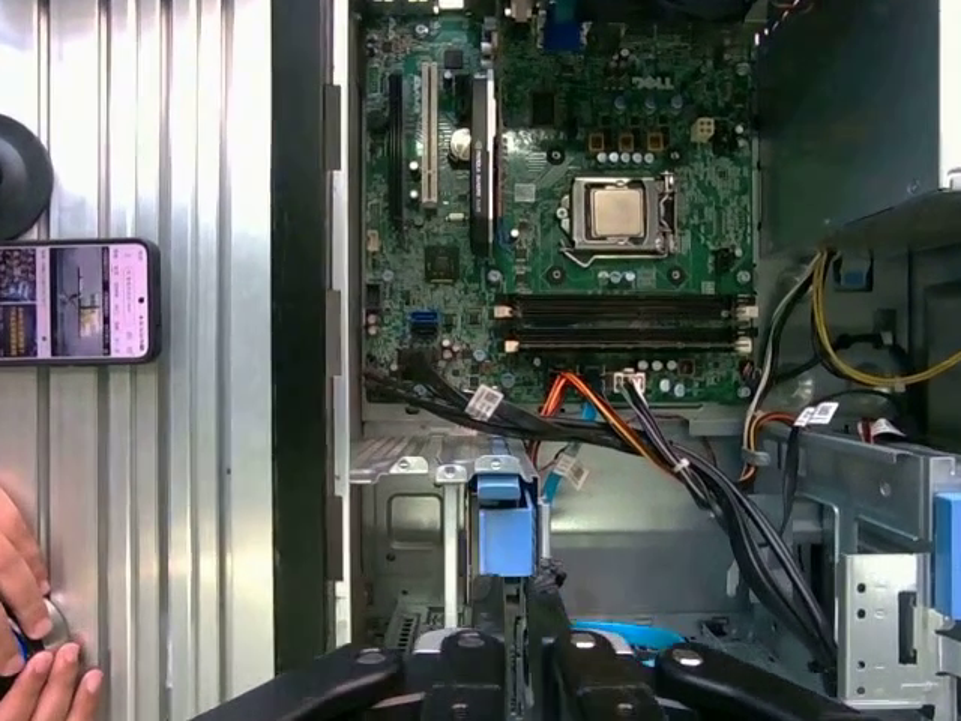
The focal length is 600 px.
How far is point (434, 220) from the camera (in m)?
0.373
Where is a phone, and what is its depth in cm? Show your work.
Location: (78, 299)
Edge pixels: (78, 241), (81, 364)
Span in pixels = sqrt((81 - 78)^2 + (364 - 241)^2) = 123 px
True span: about 7.8 cm
Distance = focal length * true span / span in pixels = 600 * 7.8 / 123 = 38.0 cm
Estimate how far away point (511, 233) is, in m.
0.368
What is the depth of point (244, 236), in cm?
38.8
